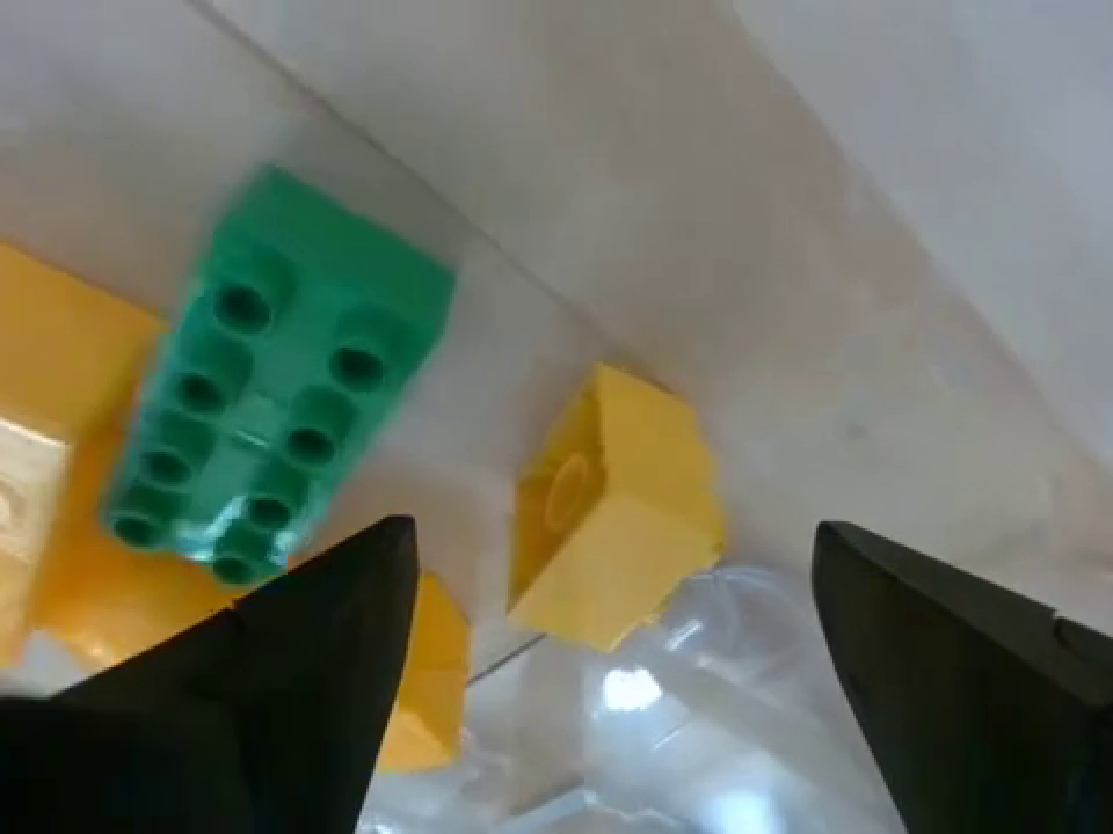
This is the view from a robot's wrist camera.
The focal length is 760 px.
Question: Planning a pinch grasp: is the green brick narrower than the 2 inches finger gap? Return a boolean.
Answer: true

Question: Checking: how far is the green brick from my camera right now? Measure in inches. Digits only.
Answer: 4.1

